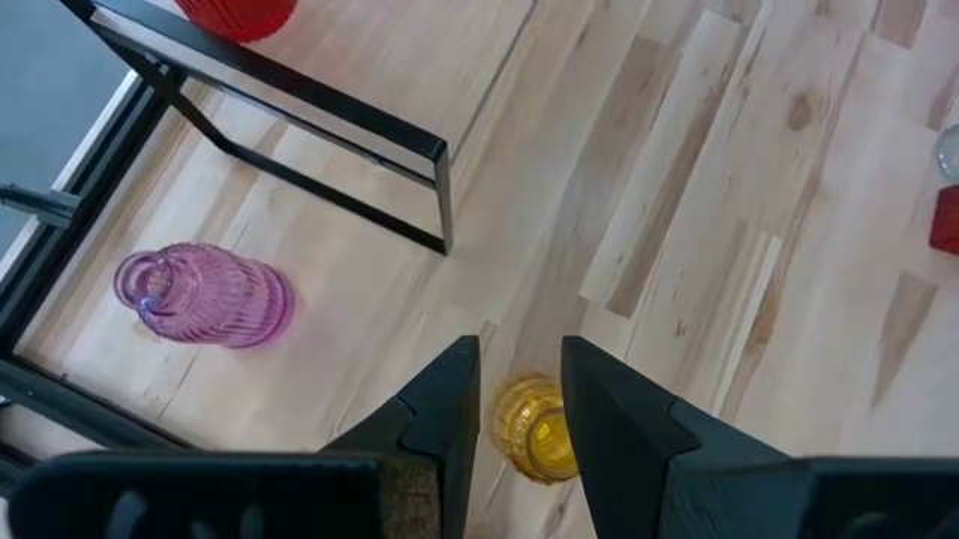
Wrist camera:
In a horizontally mirrored copy of this shot, the purple vase at column 207, row 297 sits on which side of the yellow vase at column 531, row 434, right or left? Return JSON.
Answer:
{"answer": "right"}
In a top-to-bottom list of what's in the photo, would the yellow vase at column 531, row 434 be placed after the purple vase at column 207, row 297? Return JSON.
Answer:
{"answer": "yes"}
Facing the camera, which way do I nudge the purple vase at column 207, row 297 so it gets nearer the yellow vase at column 531, row 434, my right or left? Return JSON.
Answer:
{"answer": "left"}
